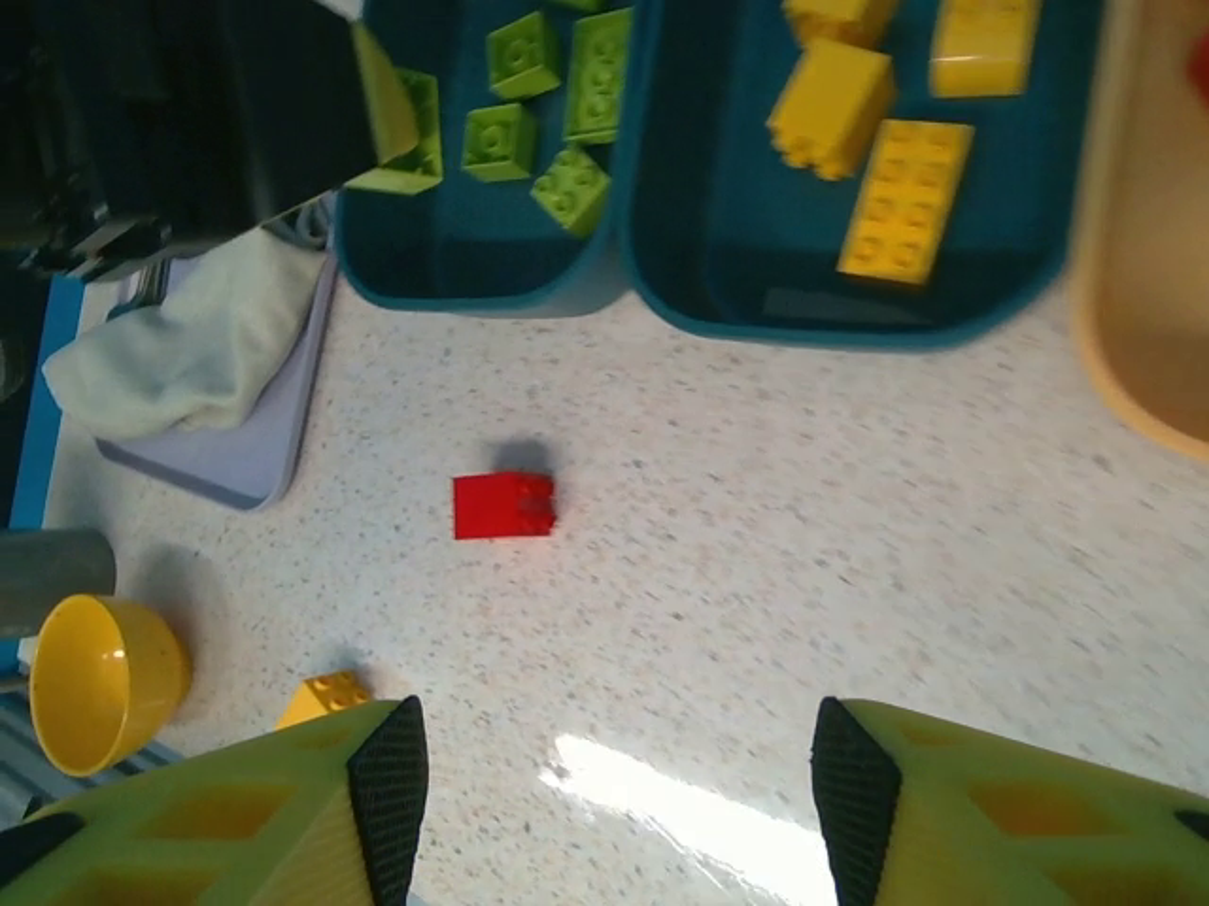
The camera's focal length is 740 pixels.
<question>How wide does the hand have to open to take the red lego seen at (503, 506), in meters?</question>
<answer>About 0.032 meters</answer>
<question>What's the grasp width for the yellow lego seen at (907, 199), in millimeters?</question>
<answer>About 36 millimeters</answer>
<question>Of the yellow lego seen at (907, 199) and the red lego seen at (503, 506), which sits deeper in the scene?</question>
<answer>The red lego</answer>
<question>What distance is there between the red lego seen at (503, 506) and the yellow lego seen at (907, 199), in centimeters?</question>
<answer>About 21.9 centimeters</answer>
